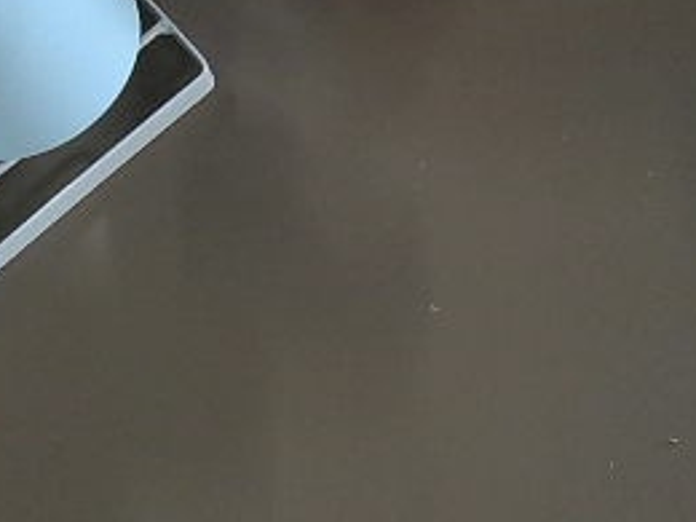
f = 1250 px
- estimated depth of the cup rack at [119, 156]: 453 mm
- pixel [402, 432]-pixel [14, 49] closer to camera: pixel [14, 49]
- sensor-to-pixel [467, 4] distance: 459 mm
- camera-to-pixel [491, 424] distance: 424 mm
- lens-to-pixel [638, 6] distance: 453 mm
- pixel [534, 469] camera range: 419 mm
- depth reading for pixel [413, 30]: 459 mm
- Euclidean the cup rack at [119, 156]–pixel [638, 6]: 197 mm
